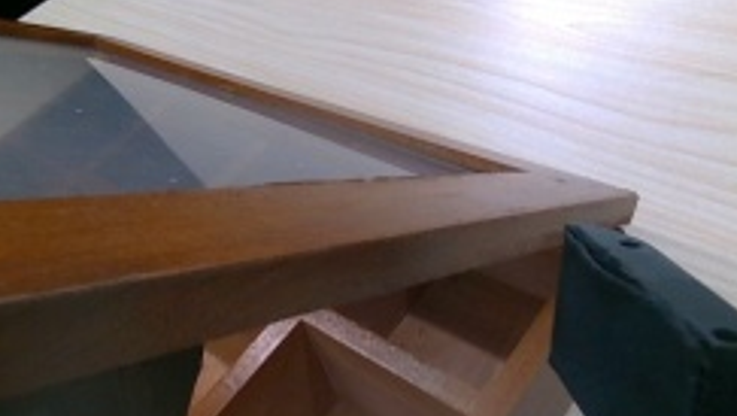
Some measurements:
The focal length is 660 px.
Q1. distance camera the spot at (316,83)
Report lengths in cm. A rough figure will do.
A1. about 36 centimeters

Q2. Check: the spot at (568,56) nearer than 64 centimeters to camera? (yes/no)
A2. yes

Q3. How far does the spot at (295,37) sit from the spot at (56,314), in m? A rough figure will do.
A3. about 0.36 meters

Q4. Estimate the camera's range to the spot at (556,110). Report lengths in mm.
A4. about 306 millimeters

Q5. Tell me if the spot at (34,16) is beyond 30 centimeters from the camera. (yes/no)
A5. yes

